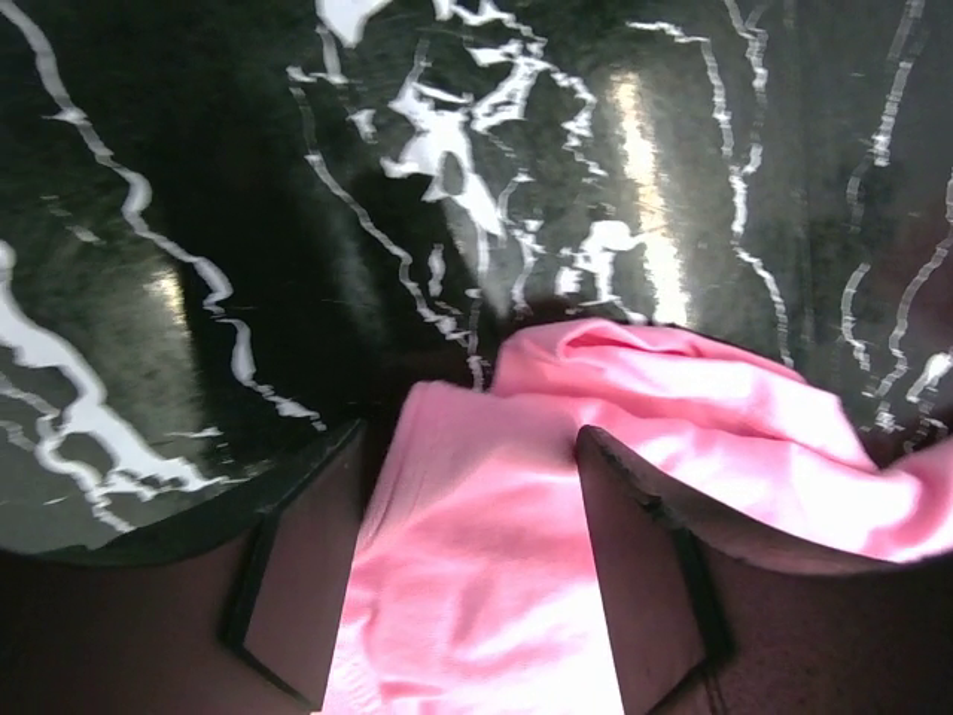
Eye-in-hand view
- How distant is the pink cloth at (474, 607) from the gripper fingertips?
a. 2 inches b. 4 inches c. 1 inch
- a. 2 inches
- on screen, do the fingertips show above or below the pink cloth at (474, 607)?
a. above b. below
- a. above
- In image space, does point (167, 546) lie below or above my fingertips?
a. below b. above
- a. below
